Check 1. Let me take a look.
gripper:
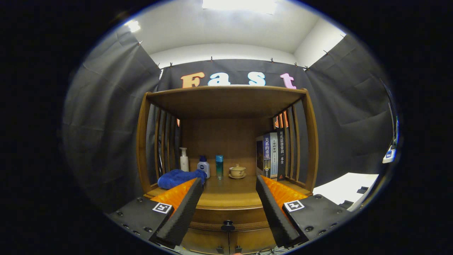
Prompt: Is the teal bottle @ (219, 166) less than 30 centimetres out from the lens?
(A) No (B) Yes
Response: (A) No

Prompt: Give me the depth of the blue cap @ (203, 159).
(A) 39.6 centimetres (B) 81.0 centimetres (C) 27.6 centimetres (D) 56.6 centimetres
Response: (D) 56.6 centimetres

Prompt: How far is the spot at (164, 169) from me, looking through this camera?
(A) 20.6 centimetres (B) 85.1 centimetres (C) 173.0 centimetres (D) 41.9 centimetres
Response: (D) 41.9 centimetres

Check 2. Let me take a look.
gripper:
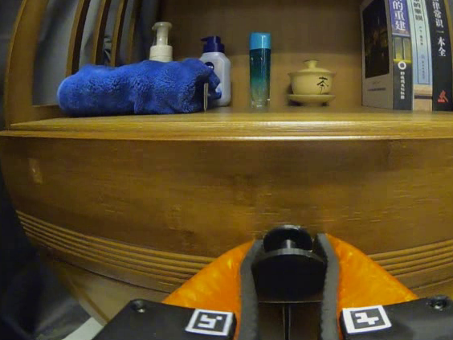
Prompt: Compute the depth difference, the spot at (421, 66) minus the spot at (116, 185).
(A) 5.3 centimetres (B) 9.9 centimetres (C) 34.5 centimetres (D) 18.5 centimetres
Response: (B) 9.9 centimetres

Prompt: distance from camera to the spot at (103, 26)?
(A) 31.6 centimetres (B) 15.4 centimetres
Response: (A) 31.6 centimetres

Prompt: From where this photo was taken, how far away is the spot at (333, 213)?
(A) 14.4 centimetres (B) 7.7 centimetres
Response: (A) 14.4 centimetres

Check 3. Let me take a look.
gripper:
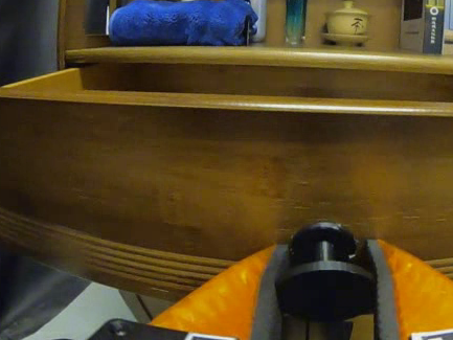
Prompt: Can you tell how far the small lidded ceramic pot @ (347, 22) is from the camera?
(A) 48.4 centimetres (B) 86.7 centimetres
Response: (A) 48.4 centimetres

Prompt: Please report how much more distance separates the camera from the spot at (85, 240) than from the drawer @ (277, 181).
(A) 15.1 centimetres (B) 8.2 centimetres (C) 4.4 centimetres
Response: (C) 4.4 centimetres

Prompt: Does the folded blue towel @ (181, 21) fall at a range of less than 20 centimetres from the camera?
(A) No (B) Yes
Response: (A) No

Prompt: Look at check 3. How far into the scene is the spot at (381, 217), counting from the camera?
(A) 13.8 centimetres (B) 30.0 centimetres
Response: (A) 13.8 centimetres

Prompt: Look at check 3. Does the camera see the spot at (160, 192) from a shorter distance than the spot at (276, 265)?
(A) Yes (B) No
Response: (B) No

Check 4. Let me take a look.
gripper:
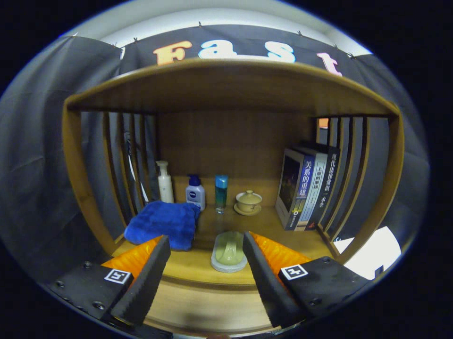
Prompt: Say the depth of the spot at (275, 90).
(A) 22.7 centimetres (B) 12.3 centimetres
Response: (A) 22.7 centimetres

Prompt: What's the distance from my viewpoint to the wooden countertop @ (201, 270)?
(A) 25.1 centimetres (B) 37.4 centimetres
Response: (A) 25.1 centimetres

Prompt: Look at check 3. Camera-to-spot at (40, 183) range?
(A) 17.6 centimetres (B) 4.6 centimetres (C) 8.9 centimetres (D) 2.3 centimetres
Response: (A) 17.6 centimetres

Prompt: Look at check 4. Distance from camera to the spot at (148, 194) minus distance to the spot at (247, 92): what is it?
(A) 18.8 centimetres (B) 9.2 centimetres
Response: (A) 18.8 centimetres

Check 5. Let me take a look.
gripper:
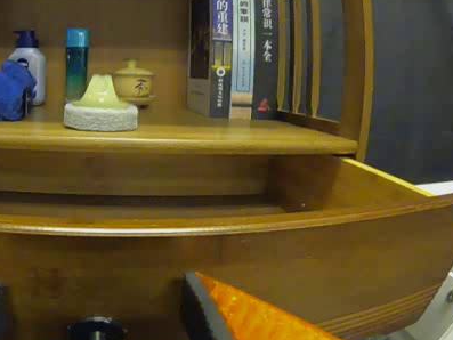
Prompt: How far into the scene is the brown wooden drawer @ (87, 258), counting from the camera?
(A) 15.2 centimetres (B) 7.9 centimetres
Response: (A) 15.2 centimetres

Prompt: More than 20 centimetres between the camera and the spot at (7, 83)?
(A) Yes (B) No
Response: (A) Yes

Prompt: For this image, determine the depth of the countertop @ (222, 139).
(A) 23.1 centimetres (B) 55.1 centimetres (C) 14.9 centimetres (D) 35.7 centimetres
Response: (D) 35.7 centimetres

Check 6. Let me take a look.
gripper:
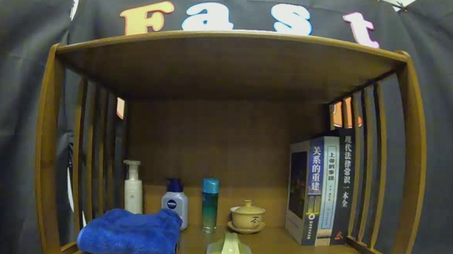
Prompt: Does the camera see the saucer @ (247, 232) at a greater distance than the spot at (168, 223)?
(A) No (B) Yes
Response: (B) Yes

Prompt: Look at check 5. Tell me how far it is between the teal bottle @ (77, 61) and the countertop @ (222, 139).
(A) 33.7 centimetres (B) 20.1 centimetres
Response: (A) 33.7 centimetres

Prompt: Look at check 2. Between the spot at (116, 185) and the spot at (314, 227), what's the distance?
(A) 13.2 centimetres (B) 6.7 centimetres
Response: (A) 13.2 centimetres

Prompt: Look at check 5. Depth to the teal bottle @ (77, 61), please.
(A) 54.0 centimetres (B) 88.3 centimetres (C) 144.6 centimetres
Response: (A) 54.0 centimetres

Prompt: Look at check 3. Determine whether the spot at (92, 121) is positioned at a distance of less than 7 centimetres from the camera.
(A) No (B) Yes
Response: (A) No

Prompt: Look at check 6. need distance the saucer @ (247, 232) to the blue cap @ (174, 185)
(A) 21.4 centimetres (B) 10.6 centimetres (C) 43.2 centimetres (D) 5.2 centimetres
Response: (A) 21.4 centimetres

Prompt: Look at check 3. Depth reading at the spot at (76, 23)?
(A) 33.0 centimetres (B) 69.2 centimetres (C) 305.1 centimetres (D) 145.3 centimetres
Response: (A) 33.0 centimetres

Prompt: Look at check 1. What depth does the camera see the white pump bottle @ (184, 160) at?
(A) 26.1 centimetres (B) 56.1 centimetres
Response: (B) 56.1 centimetres

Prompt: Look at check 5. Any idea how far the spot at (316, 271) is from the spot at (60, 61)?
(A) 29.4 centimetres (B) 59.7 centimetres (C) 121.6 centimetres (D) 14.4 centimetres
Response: (B) 59.7 centimetres

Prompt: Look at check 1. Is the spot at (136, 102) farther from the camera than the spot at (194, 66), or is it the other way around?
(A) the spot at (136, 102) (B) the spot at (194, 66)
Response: (B) the spot at (194, 66)

